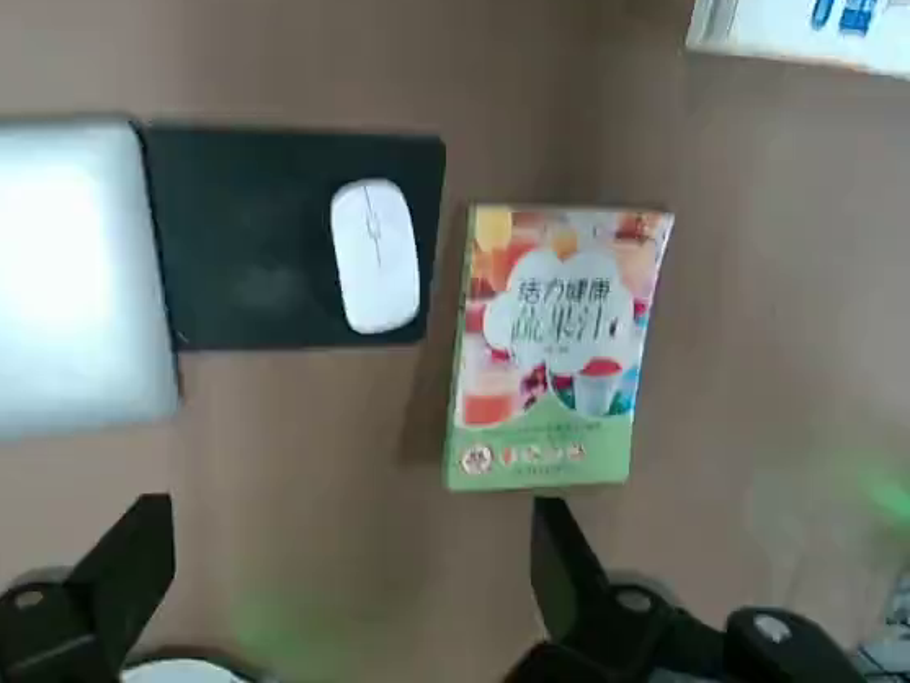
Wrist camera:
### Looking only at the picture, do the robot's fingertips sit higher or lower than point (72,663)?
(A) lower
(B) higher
B

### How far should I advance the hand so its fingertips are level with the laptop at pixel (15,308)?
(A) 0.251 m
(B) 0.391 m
A

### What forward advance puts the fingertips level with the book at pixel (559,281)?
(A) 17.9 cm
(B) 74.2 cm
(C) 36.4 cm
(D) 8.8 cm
C

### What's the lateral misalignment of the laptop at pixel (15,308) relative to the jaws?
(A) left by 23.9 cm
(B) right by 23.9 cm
A

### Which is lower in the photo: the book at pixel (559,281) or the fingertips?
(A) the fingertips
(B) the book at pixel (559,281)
A

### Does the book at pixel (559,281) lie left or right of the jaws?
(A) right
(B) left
A

